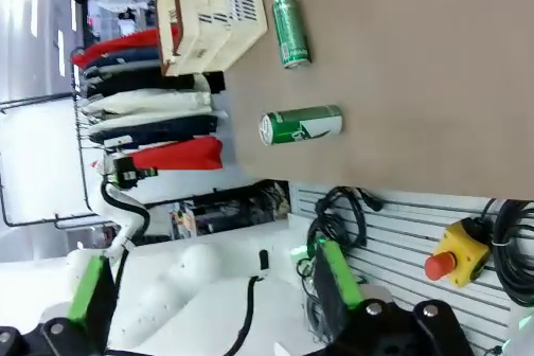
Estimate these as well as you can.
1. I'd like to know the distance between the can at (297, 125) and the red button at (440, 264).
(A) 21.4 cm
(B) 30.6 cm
B
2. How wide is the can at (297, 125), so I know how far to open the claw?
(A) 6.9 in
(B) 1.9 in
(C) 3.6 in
B
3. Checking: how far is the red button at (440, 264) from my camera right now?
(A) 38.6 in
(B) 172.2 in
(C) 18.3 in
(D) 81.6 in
C
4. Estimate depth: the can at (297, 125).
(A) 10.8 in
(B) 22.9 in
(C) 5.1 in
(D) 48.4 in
B
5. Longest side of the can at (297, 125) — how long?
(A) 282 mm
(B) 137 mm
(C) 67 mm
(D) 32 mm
B
